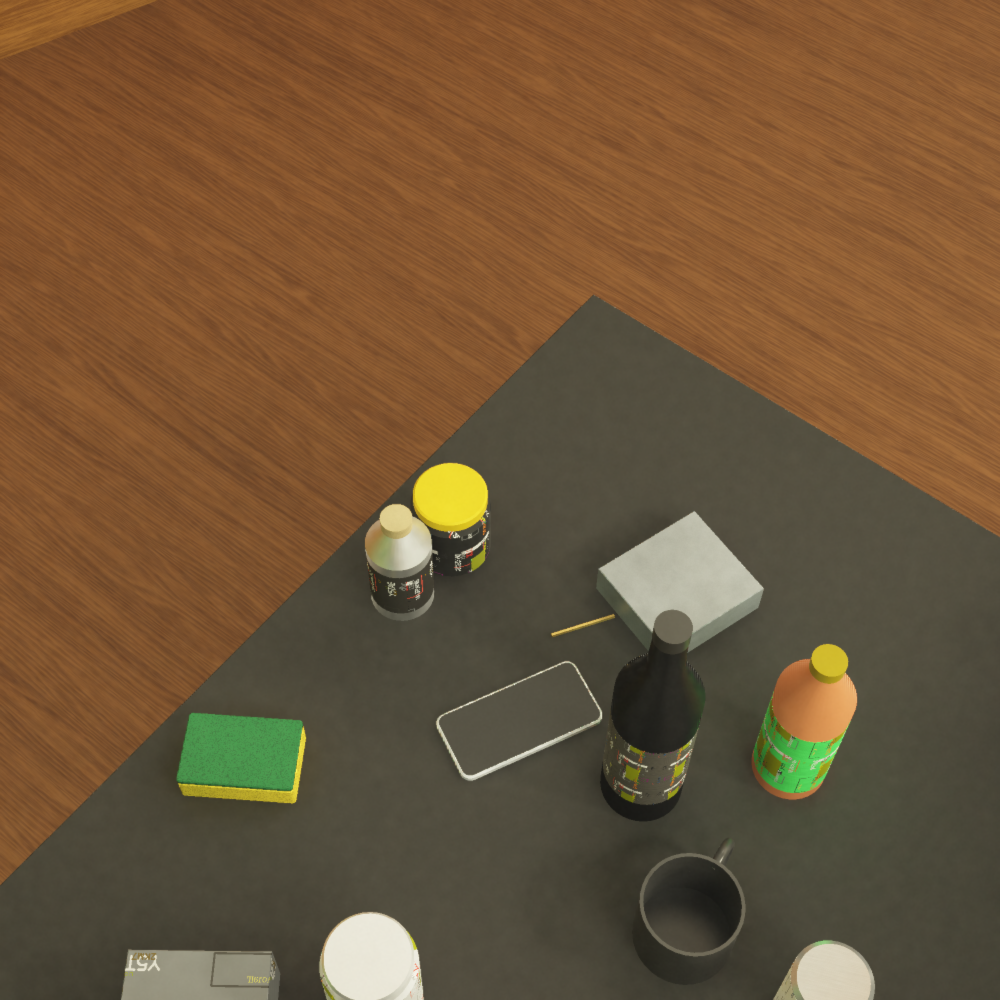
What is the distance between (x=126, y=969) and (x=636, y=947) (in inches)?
17.01

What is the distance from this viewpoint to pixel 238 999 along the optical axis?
4.187 feet

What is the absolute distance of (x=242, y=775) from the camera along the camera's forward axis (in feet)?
4.642

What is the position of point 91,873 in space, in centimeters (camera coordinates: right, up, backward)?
(-36.6, -33.4, -139.9)

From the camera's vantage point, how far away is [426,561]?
1.478m

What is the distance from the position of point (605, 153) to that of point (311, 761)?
193.3cm

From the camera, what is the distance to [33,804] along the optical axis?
2.347 m

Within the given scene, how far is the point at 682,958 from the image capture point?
4.232 ft

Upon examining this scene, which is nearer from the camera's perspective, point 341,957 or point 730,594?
point 341,957

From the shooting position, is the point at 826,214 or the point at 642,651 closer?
the point at 642,651

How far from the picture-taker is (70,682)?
96.80 inches

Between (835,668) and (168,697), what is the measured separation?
4.656 ft

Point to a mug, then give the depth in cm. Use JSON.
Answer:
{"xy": [689, 916], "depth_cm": 137.7}

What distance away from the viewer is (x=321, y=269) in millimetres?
2935

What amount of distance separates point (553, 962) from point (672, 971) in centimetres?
10.5

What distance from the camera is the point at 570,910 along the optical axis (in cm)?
138.4

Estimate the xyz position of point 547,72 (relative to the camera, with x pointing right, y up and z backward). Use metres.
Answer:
(0.098, 0.885, -3.235)

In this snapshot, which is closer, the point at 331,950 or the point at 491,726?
the point at 331,950
